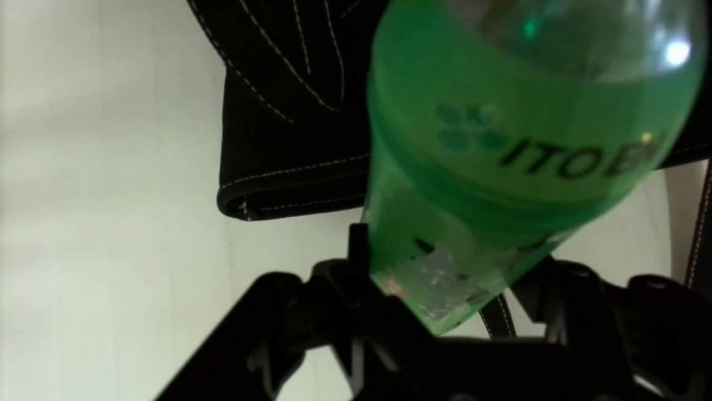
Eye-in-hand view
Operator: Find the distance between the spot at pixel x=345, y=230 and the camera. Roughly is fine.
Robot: 0.44 meters
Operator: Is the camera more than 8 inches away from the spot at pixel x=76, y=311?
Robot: yes
